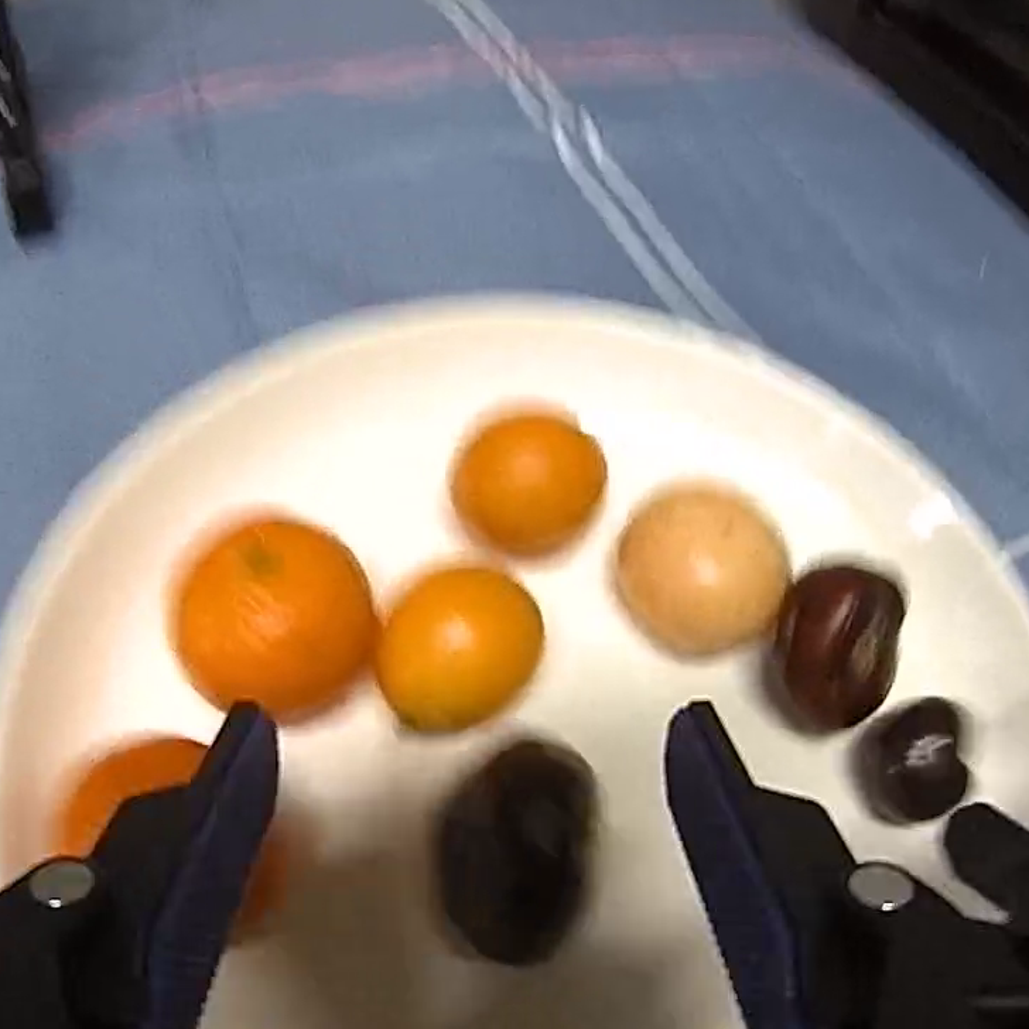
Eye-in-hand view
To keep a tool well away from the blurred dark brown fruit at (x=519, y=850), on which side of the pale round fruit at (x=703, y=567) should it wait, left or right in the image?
Right
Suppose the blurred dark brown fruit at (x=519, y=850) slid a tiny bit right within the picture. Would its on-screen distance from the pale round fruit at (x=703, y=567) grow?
No
